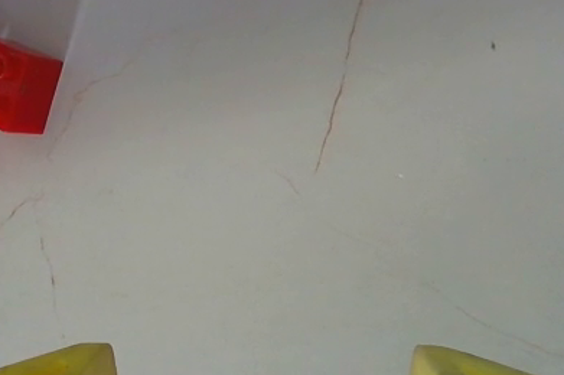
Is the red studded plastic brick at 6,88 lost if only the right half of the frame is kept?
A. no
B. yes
B.

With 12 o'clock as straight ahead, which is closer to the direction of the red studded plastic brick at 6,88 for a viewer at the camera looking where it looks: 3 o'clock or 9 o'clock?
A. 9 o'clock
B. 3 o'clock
A.

